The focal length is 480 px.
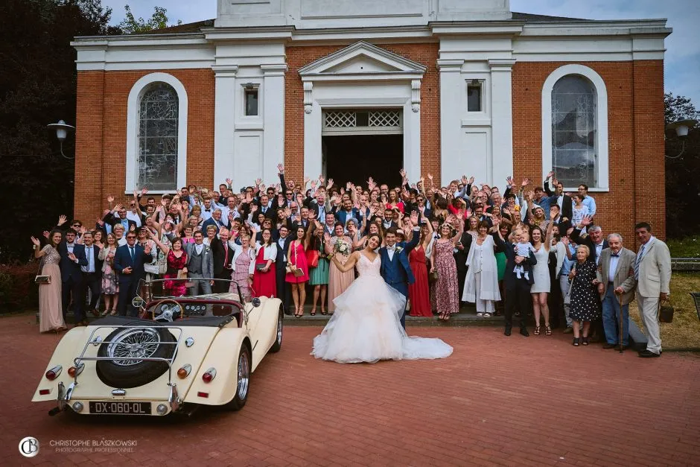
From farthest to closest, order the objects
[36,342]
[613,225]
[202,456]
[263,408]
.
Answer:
1. [613,225]
2. [36,342]
3. [263,408]
4. [202,456]

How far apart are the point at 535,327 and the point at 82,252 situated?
9695 mm

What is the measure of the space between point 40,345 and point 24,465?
18.2ft

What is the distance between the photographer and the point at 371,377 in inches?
257

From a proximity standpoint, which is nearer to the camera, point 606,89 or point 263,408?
point 263,408

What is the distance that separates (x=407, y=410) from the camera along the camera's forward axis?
529cm

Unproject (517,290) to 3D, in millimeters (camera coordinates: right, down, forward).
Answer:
(3275, 1104, 9430)

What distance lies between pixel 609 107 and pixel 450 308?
1030 centimetres

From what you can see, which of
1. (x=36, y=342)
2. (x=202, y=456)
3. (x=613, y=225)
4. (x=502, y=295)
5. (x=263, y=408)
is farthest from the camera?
(x=613, y=225)

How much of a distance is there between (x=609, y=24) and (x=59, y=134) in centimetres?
1840

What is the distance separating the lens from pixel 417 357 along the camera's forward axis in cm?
745

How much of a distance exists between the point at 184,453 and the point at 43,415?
2.01 metres

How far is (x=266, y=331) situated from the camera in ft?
22.5

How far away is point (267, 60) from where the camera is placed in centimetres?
1641

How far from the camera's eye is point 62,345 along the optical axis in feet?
17.0

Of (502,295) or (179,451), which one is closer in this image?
(179,451)

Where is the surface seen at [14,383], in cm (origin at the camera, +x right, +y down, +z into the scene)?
(-440, 196, 634)

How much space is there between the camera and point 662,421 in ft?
16.4

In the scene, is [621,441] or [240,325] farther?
[240,325]

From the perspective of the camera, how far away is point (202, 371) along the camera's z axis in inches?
192

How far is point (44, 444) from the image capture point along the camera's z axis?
4.44 m

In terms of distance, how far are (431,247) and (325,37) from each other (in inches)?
367

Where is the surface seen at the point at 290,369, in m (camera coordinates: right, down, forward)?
(-0.85, 1.94, 6.92)
